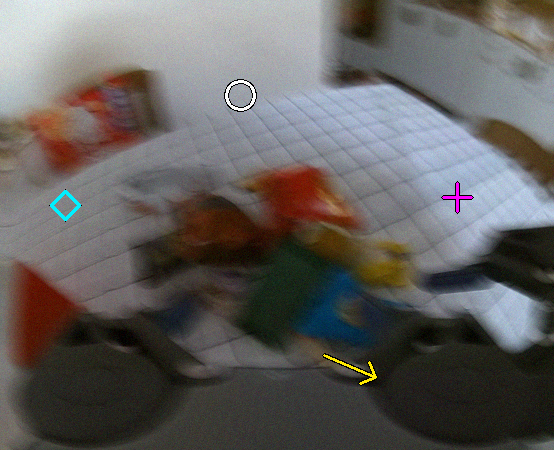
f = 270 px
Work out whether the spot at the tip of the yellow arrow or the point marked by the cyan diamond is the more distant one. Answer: The point marked by the cyan diamond
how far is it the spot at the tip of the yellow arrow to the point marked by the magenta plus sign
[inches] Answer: 13.5 inches
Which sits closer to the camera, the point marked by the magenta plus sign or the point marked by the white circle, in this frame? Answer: The point marked by the magenta plus sign
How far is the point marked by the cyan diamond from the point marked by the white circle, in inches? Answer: 37.0 inches
